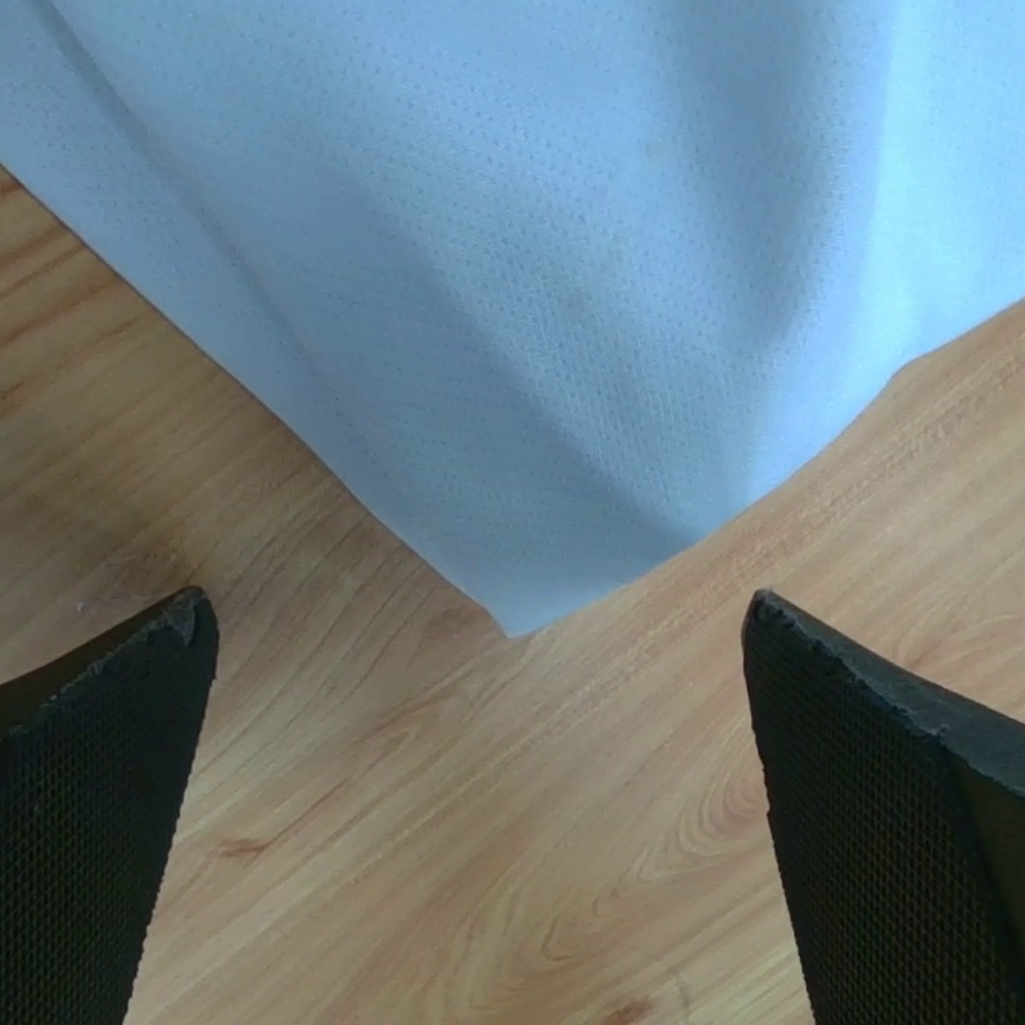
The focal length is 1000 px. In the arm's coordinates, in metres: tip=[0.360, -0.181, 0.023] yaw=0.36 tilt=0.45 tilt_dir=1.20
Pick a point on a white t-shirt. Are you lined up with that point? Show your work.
White t-shirt: pixel (589, 222)
Going straight down, the gripper lands at: (472, 611)
Error right in the picture ≈ 0.010 m
Error up in the picture ≈ 0.061 m
Picture right, in the arm's axes = (cos(yaw), sin(yaw)) = (cos(0.36), sin(0.36)) = (0.936, 0.352)
Picture up, in the arm's axes = (-sin(yaw), cos(yaw)) = (-0.352, 0.936)
Move = error right · picture right + error up · picture up = 0.010 · (0.936, 0.352) + 0.061 · (-0.352, 0.936) = (-0.012, 0.061) m
New position = tip + move = (0.360, -0.181) + (-0.012, 0.061) = (0.348, -0.120) m
Distance to move = √((-0.012)² + 0.061²) = 0.062 m
Lined up (within 0.02 m)? 0.062 ≥ 0.02, so no
